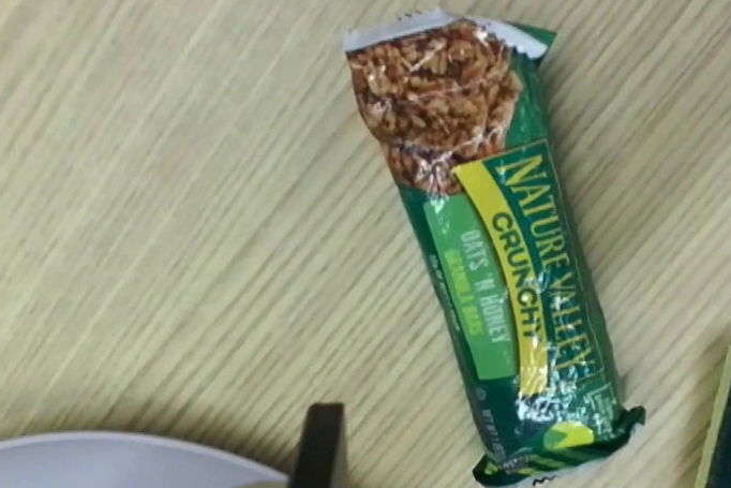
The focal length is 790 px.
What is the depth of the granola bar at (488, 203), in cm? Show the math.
Actual span ≈ 13.1 cm
Endpoints: (440, 11), (556, 475)
Apparent span = √((556 - 440)² + (475 - 11)²) = 478 px
Distance from the camera = focal length × actual span / apparent span = 790 × 13.1 / 478 = 21.7 cm
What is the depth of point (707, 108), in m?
0.221
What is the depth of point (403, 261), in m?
0.239
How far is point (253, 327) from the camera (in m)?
0.249
